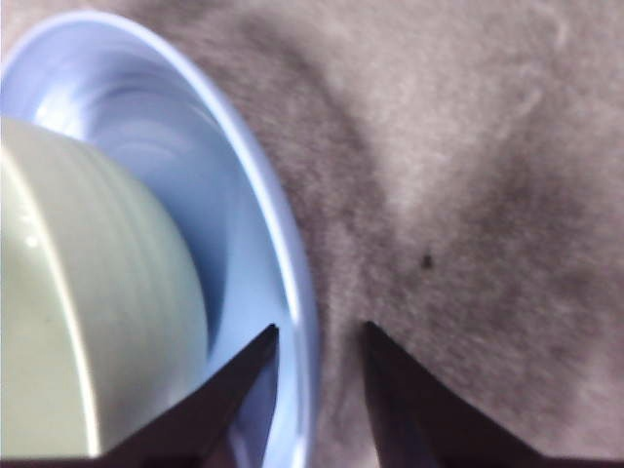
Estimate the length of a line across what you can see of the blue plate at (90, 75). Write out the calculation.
Real size ≈ 15.4 cm
Edges: (51, 19), (317, 379)
Apparent size = √((317 − 51)² + (379 − 19)²) = 448 px
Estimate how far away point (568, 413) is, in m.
0.096
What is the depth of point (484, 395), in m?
0.107
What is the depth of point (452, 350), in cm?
11.0
